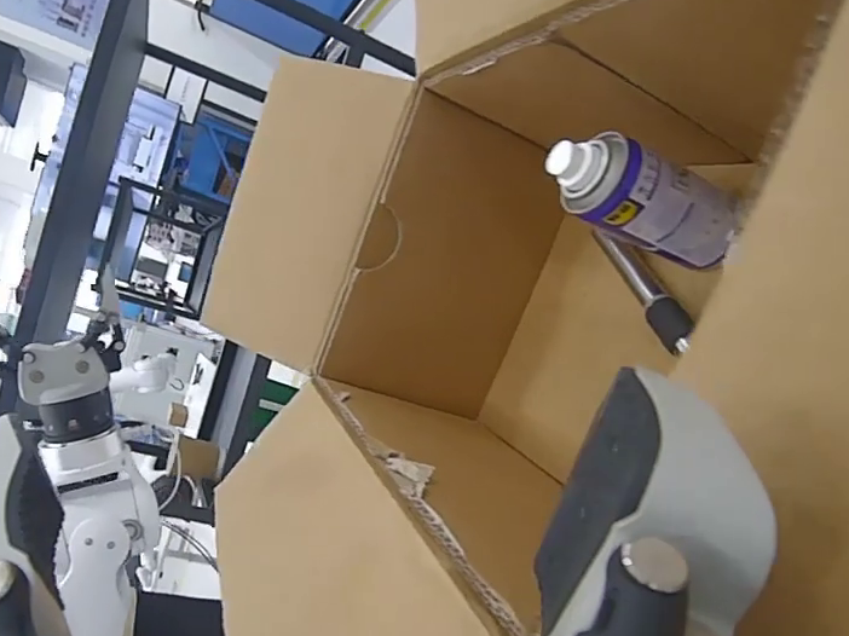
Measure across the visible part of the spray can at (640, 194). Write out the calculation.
Real span ≈ 4.2 cm
Edges: (620, 236), (659, 157)
Span in the image = √((659 − 620)² + (236 − 157)²) = 88 px
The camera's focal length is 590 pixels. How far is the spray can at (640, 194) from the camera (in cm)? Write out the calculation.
Distance from the camera = focal length × real span / span in the image = 590 × 4.2 / 88 = 28.2 cm
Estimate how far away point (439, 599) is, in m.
0.217
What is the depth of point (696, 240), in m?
0.300
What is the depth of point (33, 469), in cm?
10.2
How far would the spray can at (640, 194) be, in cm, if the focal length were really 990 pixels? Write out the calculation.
Distance from the camera = focal length × real span / span in the image = 990 × 4.2 / 88 = 47.2 cm
